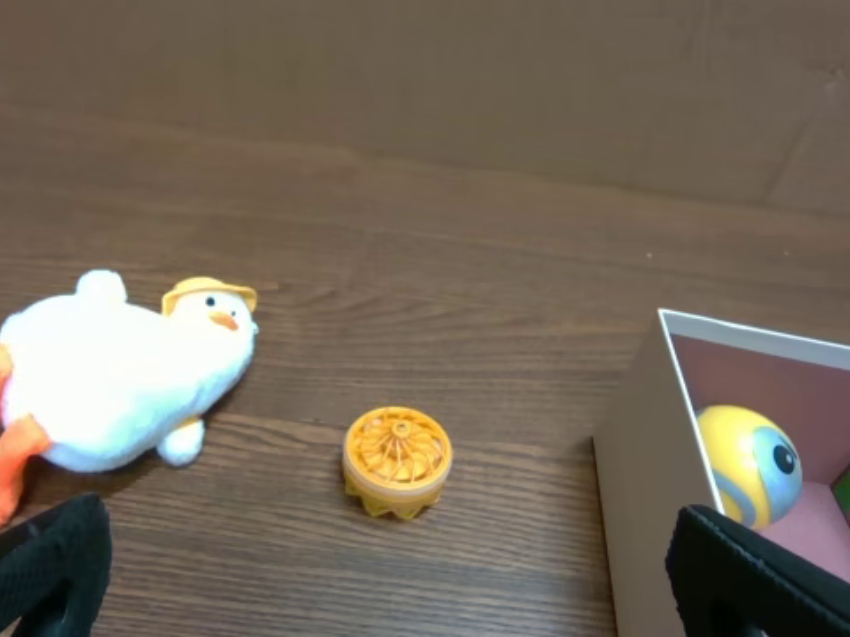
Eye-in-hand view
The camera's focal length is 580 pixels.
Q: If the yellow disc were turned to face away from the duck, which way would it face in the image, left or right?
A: Right.
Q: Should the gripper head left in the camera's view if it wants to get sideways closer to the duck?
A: Yes.
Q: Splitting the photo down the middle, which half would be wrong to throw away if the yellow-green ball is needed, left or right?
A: Right.
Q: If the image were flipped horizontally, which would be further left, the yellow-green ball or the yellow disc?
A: The yellow-green ball.
